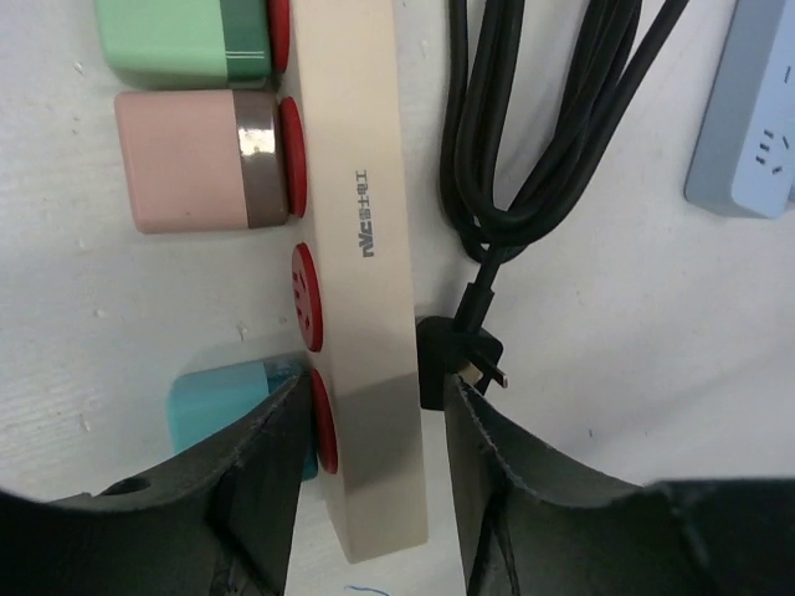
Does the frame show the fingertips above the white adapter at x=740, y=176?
No.

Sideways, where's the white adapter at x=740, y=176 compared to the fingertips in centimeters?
Should be 16.8 centimetres right.

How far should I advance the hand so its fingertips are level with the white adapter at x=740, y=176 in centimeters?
The white adapter at x=740, y=176: 11.4 centimetres.

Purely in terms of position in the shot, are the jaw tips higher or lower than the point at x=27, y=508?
In the shot, the jaw tips appear higher than the point at x=27, y=508.

